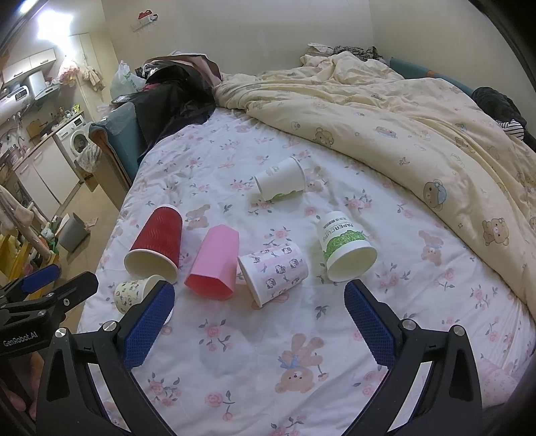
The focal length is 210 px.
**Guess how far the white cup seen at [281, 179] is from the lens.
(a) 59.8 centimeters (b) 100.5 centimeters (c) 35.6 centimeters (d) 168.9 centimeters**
c

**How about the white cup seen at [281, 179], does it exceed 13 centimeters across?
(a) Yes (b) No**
b

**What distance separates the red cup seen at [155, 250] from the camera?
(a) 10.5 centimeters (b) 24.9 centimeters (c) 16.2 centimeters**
b

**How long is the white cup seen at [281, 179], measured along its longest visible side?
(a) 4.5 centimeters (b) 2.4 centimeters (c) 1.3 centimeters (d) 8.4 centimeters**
d

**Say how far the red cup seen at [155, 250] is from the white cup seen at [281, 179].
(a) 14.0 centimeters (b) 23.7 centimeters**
b

